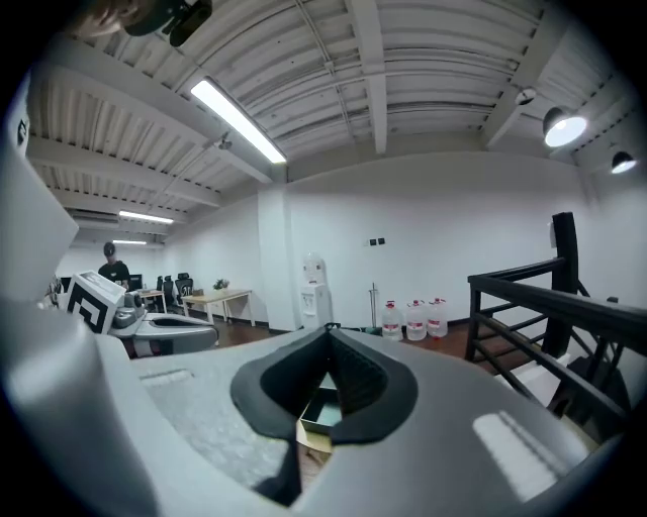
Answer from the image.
What distance is the spot at [247, 250] from the camera at?
=> About 2.58 meters
What distance is the spot at [451, 328] from the camera at?
=> About 1.60 meters
What distance is the spot at [298, 243] from the camera at?
=> About 2.28 meters
